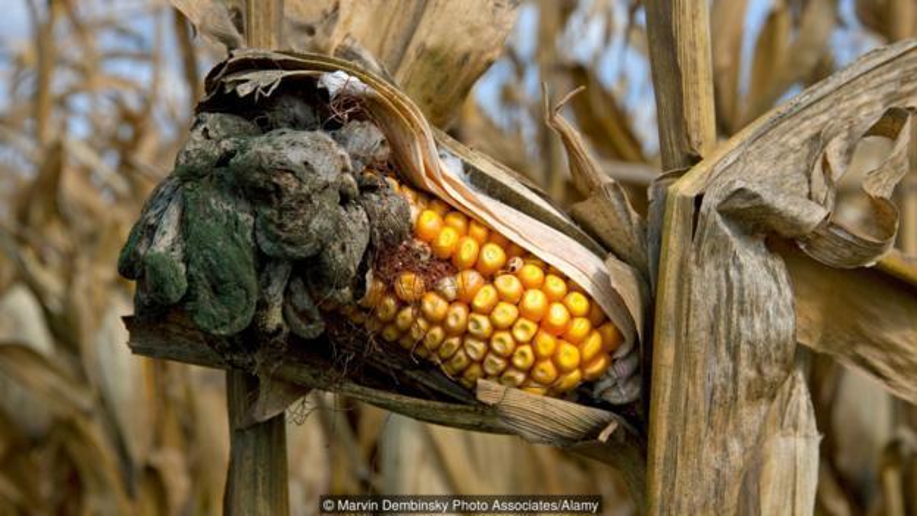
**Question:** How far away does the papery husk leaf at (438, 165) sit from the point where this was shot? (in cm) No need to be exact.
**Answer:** 48

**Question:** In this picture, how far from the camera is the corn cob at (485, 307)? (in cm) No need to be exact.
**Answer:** 47

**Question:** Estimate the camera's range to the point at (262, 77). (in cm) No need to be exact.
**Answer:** 46

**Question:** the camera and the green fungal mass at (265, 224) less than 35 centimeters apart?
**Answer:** No.

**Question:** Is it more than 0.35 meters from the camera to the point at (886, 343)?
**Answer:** Yes.

